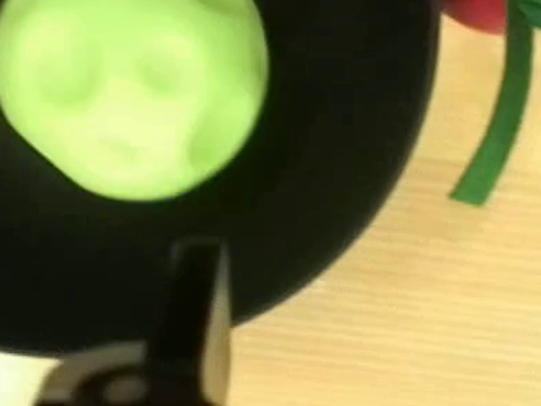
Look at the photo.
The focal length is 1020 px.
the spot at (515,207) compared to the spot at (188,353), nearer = spot at (188,353)
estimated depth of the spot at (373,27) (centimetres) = 25.6
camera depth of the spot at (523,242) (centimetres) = 31.6
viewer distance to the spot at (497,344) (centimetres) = 33.3
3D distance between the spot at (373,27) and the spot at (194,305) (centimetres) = 14.1
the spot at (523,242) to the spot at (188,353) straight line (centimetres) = 21.6
